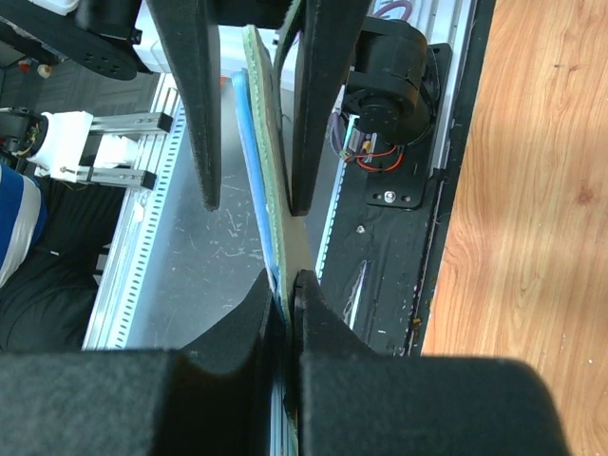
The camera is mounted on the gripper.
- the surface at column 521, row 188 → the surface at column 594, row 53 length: 14.6 cm
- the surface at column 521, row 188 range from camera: 39.5 cm
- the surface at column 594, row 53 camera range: 38.5 cm
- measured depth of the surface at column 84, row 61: 37.2 cm
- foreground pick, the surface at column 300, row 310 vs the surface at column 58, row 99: the surface at column 300, row 310
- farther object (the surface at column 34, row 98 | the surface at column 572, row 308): the surface at column 34, row 98
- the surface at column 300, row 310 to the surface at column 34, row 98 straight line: 422.1 cm
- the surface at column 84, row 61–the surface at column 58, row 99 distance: 338.8 cm
